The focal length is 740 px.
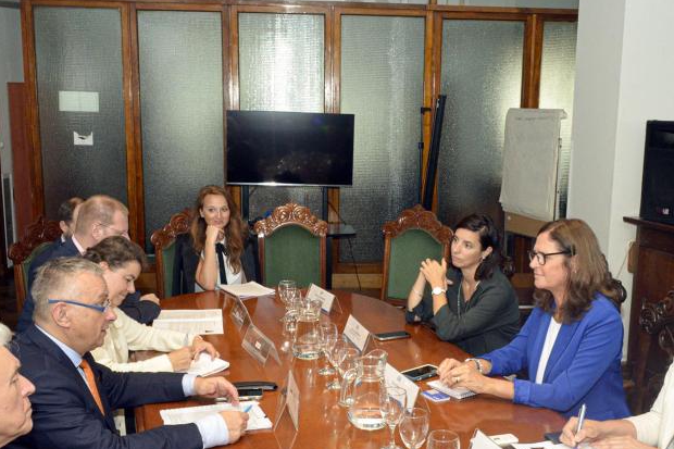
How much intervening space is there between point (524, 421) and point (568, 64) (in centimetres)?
511

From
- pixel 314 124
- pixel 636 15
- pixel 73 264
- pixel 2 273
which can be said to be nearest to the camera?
pixel 73 264

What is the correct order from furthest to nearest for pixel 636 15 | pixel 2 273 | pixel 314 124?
pixel 2 273, pixel 314 124, pixel 636 15

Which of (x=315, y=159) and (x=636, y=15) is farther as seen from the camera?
(x=315, y=159)

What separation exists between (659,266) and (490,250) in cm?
169

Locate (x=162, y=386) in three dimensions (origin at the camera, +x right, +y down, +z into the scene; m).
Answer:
(-0.56, 0.52, 2.40)

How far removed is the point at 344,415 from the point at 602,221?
125 inches

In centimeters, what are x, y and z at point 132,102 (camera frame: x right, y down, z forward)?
(-172, -102, 639)

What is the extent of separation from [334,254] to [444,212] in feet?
3.51

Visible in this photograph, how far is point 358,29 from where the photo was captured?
647 cm

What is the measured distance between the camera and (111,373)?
95.6 inches

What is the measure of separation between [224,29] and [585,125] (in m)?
3.13

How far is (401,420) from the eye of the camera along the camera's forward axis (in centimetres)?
178

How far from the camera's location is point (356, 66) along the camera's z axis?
257 inches

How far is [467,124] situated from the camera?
664 cm

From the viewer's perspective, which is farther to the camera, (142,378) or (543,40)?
(543,40)

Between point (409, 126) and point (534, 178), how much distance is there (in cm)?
127

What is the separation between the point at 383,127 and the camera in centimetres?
663

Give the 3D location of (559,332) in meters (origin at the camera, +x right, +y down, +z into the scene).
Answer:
(0.80, 0.39, 2.63)

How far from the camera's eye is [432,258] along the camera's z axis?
14.7 feet

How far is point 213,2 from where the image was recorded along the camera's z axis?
634 cm

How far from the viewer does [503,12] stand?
6.45m
